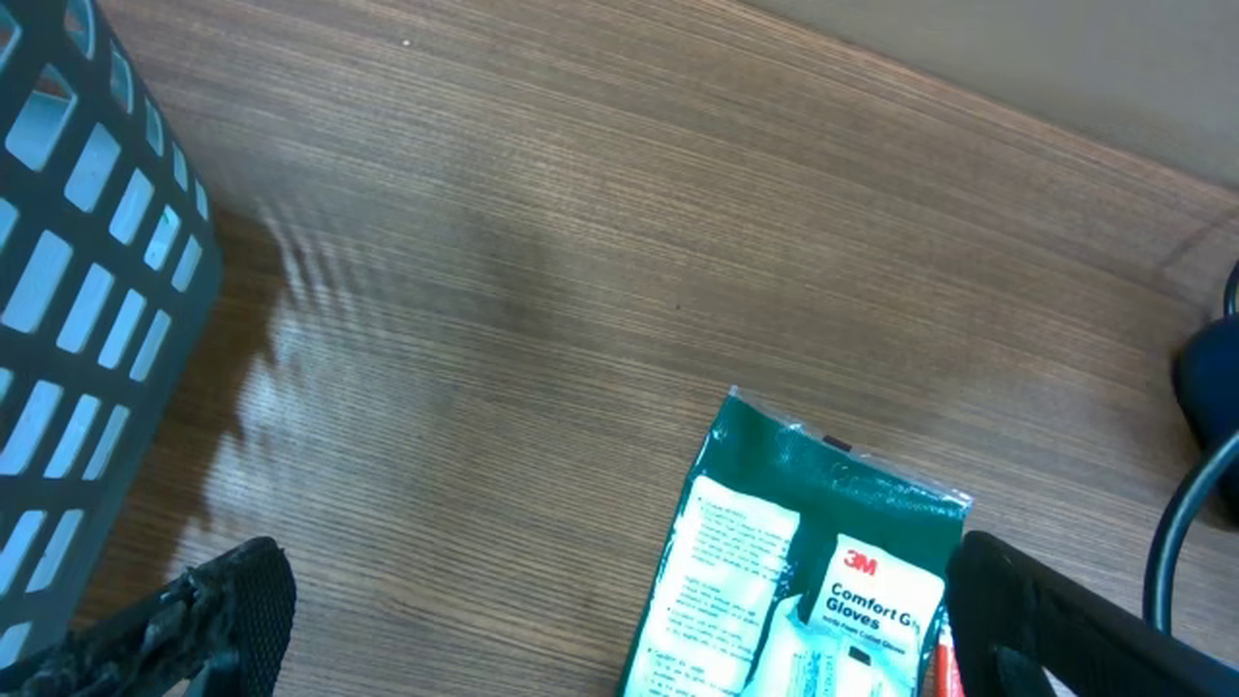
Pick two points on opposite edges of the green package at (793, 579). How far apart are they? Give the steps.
Real size ~ 13.2 cm
Edges: (668, 539), (935, 626)
Apparent size = sqrt((935 - 668)**2 + (626 - 539)**2) = 281 px
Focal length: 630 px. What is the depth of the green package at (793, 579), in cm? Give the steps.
Depth = focal length * real size / apparent size = 630 * 13.2 / 281 = 29.6 cm
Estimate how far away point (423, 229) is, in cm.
31.7
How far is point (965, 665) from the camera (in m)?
0.088
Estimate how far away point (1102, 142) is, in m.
0.414
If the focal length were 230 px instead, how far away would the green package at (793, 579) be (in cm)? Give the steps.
Depth = focal length * real size / apparent size = 230 * 13.2 / 281 = 10.8 cm
